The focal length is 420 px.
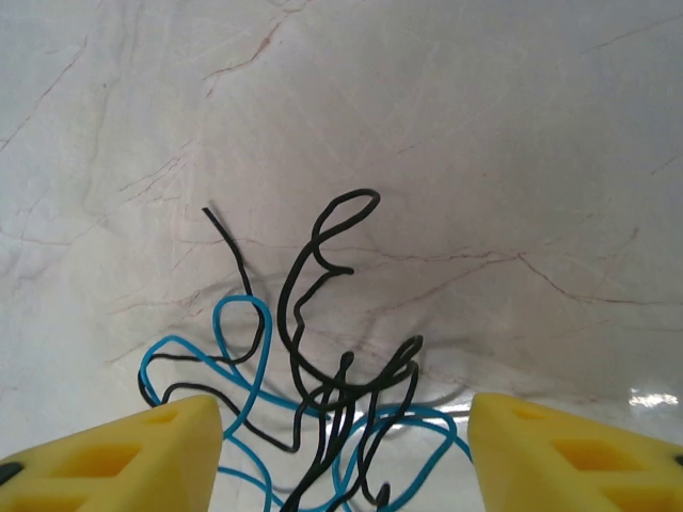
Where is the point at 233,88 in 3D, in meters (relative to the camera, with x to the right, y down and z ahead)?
(-0.030, -0.050, 0.123)

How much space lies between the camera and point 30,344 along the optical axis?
18.6cm

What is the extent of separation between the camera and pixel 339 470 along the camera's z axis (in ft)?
0.430

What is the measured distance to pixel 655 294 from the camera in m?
0.090

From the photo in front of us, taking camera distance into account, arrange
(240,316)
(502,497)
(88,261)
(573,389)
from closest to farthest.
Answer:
(502,497), (573,389), (240,316), (88,261)

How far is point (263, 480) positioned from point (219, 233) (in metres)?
0.087

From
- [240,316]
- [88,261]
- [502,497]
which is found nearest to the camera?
[502,497]

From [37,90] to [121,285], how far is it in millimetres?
80

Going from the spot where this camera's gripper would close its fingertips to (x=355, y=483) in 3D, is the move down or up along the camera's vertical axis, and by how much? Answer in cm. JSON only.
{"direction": "down", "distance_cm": 3.4}

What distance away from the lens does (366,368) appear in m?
0.121

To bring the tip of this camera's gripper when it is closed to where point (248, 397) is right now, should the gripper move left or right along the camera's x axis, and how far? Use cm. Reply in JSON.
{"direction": "left", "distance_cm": 3.1}

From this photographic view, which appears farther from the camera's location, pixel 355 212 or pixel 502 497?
pixel 355 212

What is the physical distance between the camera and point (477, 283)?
0.105 metres

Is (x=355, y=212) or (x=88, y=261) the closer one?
(x=355, y=212)

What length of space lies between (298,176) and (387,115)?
3.0 centimetres

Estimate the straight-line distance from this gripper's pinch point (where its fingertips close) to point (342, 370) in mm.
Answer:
30

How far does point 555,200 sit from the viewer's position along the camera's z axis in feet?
0.312

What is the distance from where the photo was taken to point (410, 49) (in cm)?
10.2

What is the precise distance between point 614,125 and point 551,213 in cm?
2.2

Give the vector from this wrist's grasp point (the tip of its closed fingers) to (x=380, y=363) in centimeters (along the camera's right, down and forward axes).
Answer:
(1.1, -0.5, 2.6)

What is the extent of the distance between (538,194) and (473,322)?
35mm

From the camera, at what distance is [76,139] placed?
6.02 inches

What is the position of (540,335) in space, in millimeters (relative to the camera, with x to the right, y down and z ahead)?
(49, 19, 101)

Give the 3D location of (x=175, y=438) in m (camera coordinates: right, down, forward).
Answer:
(-0.028, 0.031, 0.072)

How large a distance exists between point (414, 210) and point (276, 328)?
5.7 cm

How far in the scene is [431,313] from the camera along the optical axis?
11.1 cm
